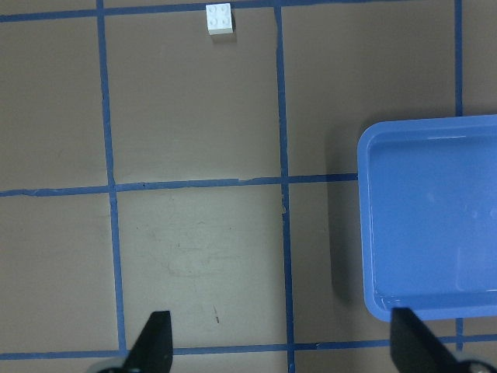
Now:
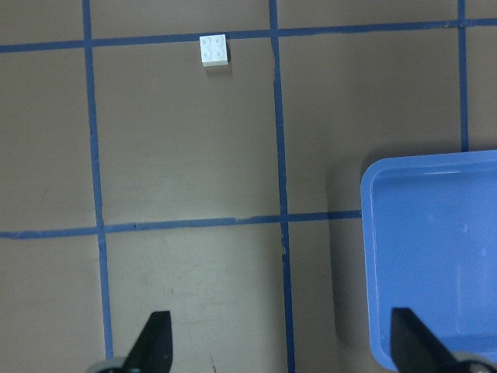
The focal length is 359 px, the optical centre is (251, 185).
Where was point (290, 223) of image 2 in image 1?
[290, 184]
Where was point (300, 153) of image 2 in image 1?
[301, 118]
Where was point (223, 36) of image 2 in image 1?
[228, 4]
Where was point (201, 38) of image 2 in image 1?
[207, 7]
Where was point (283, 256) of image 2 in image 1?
[283, 215]
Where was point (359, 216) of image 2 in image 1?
[355, 179]
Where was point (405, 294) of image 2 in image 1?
[398, 252]
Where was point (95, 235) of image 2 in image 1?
[107, 194]
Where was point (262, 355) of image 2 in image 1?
[262, 308]
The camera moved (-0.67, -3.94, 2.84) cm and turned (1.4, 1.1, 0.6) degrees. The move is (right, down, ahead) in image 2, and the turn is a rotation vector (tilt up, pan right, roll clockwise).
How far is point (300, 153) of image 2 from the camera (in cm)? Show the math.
Same point in image 1: (301, 118)
Lens distortion: small
Without the rotation = (301, 118) rotated by (-1.4, -1.1, -0.6) degrees = (293, 127)
Disparity in y = 127 − 153 = -26 px
Pixels from centre = 127 − 185 = -58 px
Depth = (focal length × move down − pixels from centre × move ahead) ÷ disparity = (359 × (-3.94) − (-58) × 2.84) ÷ (-26) = (-1414.46 − (-164.72)) ÷ (-26) = -1249.74 ÷ (-26) = 48.1 cm
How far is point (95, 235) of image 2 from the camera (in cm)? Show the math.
Same point in image 1: (107, 194)
Lens distortion: small
Without the rotation = (107, 194) rotated by (-1.4, -1.1, -0.6) degrees = (99, 204)
Disparity in y = 204 − 235 = -31 px
Pixels from centre = 204 − 185 = 19 px
Depth = (focal length × move down − pixels from centre × move ahead) ÷ disparity = (359 × (-3.94) − 19 × 2.84) ÷ (-31) = (-1414.46 − 53.96) ÷ (-31) = -1468.42 ÷ (-31) = 47.4 cm
